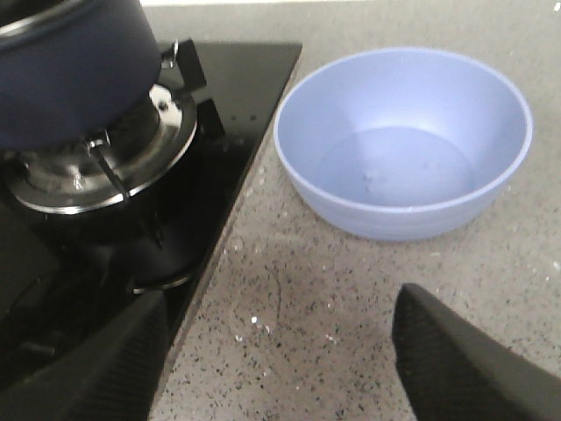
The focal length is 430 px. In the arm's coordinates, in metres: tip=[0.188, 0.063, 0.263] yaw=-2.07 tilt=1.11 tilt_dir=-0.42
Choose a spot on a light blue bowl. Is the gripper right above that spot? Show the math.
Light blue bowl: at (400, 142)
Spot straight below the gripper: below the image
Gap right in the image: about 0.071 m
Gap up in the image: about 0.193 m
Image right, in the arm's axes = (cos(yaw), sin(yaw)) = (cos(-2.07), sin(-2.07)) = (-0.479, -0.878)
Image up, in the arm's axes = (-sin(yaw), cos(yaw)) = (0.878, -0.479)
Move = gap right * image right + gap up * image up = 0.071 * (-0.479, -0.878) + 0.193 * (0.878, -0.479) = (0.135, -0.155) m
Goal = tip + move = (0.188, 0.063) + (0.135, -0.155) = (0.323, -0.092) m
Length of the move = sqrt(0.135^2 + (-0.155)^2) = 0.206 m
Lined up (within 0.02 m)? 0.206 >= 0.02, so no
